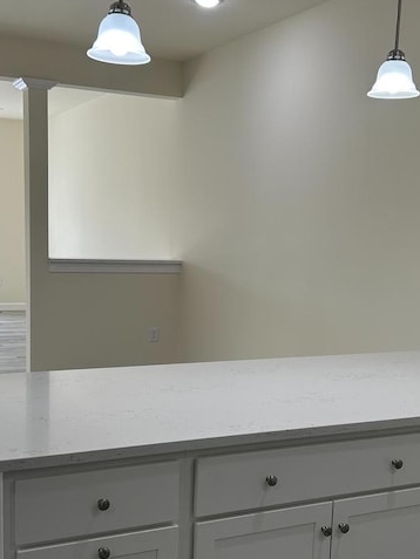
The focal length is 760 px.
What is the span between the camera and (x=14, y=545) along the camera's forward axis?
1620 mm

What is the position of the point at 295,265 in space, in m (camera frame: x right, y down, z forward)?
(0.51, -0.08, 4.52)

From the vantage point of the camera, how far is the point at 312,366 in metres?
2.70

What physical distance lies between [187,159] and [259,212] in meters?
1.28

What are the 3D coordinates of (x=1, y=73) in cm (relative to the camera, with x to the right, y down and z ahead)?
(-145, -144, 553)

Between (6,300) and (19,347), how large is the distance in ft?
11.1

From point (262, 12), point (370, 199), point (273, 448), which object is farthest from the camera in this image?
point (262, 12)

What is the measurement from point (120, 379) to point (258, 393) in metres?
0.45

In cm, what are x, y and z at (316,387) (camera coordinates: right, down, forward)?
(33, 34, 235)

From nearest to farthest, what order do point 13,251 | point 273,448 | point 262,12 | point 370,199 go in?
point 273,448, point 370,199, point 262,12, point 13,251

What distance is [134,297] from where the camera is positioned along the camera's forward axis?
616 cm

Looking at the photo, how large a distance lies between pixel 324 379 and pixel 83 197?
21.5 feet

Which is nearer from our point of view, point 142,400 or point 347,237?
point 142,400

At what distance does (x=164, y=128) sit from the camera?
6.40m

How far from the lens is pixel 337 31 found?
4136 mm

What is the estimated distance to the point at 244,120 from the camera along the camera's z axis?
514cm

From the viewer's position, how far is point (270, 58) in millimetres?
4830

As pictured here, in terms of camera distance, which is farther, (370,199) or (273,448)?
(370,199)

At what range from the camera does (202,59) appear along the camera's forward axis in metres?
5.79

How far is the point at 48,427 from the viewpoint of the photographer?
5.93ft

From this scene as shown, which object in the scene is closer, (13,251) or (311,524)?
(311,524)

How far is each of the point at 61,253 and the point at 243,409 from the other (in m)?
7.95

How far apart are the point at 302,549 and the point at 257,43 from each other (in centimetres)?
378
